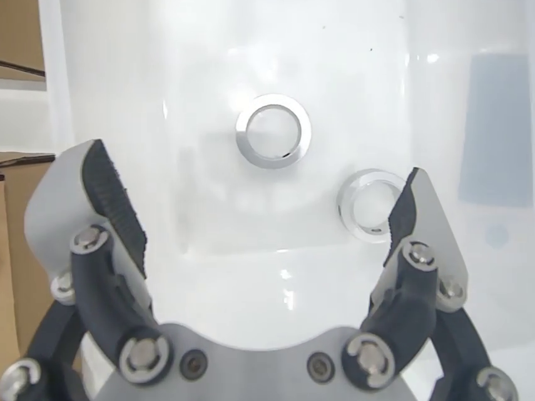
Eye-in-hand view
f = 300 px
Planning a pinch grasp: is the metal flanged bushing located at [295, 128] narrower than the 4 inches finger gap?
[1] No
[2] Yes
2
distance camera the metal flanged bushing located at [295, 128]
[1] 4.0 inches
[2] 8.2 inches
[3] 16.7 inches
2
